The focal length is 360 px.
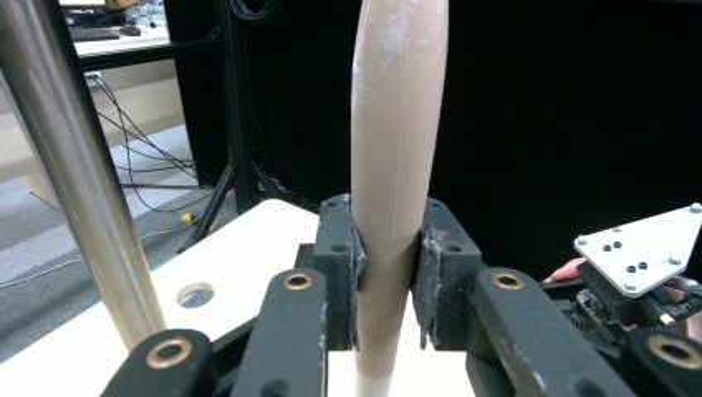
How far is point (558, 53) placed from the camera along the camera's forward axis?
77.7 centimetres

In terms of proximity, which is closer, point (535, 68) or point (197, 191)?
point (535, 68)

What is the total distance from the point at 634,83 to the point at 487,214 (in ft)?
1.50

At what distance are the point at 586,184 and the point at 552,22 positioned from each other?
1.245ft

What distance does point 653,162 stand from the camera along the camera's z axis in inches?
30.08

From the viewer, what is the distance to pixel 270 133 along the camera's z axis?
1.37 meters

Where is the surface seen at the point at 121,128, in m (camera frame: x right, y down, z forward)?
(-0.892, -0.275, 1.388)

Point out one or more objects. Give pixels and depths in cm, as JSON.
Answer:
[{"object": "beige handle", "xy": [394, 166], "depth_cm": 7.9}]

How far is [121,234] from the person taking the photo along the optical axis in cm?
12.4

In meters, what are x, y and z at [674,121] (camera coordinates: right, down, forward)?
(0.651, -0.156, 0.718)

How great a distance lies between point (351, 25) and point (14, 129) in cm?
113.3

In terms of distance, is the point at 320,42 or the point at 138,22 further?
the point at 138,22

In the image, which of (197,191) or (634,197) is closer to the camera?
(634,197)

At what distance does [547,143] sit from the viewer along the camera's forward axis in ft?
2.84

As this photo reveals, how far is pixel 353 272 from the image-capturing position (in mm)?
80

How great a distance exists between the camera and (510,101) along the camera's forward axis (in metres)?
0.87

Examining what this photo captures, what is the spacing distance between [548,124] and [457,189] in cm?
30.0

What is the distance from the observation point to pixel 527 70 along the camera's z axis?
2.707 ft
